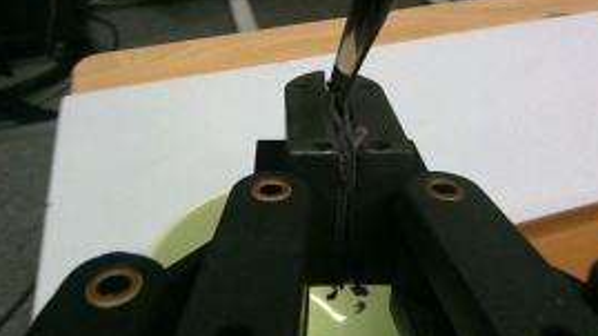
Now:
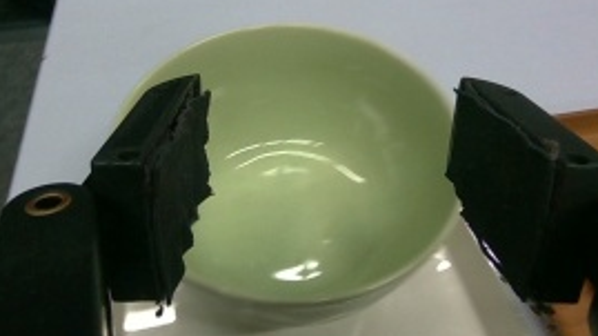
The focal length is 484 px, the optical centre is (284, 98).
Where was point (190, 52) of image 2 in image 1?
[189, 216]
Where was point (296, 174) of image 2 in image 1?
hidden
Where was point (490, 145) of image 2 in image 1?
on the gripper
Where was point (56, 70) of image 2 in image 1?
[61, 216]
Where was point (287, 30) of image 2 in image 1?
hidden
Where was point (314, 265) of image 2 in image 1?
out of view
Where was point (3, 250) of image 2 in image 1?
on the gripper
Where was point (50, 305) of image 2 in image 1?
on the gripper
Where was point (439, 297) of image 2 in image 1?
out of view
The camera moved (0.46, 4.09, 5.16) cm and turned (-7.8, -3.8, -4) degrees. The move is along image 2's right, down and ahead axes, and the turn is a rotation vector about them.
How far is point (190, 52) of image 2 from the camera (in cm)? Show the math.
Match in image 1: (189, 216)
Lens distortion: small
With the camera's turn undone = (189, 216) rotated by (7.8, 3.8, 4) degrees = (218, 142)
Shift in y = 142 − 52 = 90 px
Pixels from centre = 142 − 98 = 44 px
Depth = (focal length × move down − pixels from centre × move ahead) / shift = (484 × 4.09 − 44 × 5.16) / 90 = (1979.56 − 227.04) / 90 = 1752.52 / 90 = 19.5 cm
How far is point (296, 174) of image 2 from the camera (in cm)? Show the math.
Match in image 1: hidden, so can't triangulate
Depth ≈ 22.6 cm
